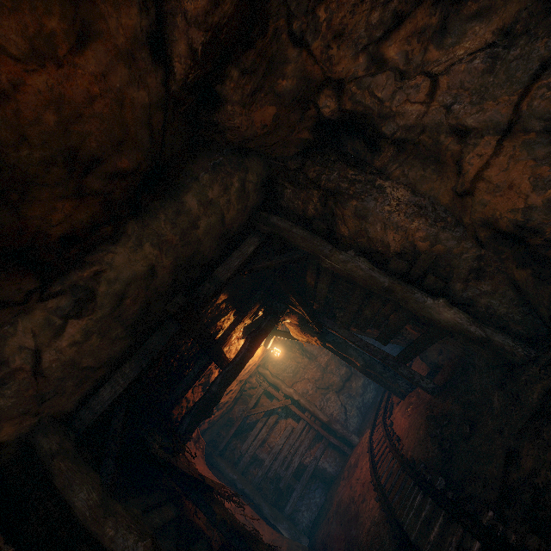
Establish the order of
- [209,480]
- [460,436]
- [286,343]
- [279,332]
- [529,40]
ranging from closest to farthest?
1. [529,40]
2. [460,436]
3. [209,480]
4. [279,332]
5. [286,343]

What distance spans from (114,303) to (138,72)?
8.47 ft

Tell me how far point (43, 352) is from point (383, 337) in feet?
17.9

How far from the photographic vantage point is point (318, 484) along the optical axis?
33.1 feet

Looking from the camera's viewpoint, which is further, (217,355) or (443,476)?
(217,355)

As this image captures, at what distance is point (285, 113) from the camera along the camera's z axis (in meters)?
3.80

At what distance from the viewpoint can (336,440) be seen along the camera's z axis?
10.1 metres

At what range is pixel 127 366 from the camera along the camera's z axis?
3.85 metres

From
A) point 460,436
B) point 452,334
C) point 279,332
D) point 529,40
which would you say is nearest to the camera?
point 529,40

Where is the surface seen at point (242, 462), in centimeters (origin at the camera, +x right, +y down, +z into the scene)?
(-121, 683, 1005)

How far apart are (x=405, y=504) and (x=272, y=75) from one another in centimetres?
639

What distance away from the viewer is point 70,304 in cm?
329

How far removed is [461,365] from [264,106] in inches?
226

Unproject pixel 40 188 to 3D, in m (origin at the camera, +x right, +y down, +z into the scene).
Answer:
(-2.15, -0.79, 2.52)

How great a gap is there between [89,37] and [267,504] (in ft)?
39.3

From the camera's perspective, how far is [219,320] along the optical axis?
5.96 meters

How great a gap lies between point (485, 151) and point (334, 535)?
8.59 m

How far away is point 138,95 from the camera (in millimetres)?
2775

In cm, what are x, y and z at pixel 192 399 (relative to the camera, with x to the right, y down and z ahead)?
(-204, 306, 677)

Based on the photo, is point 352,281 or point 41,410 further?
point 352,281

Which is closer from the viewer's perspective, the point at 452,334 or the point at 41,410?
the point at 41,410

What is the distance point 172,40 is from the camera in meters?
2.86

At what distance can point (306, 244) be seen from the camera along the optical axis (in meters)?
4.41
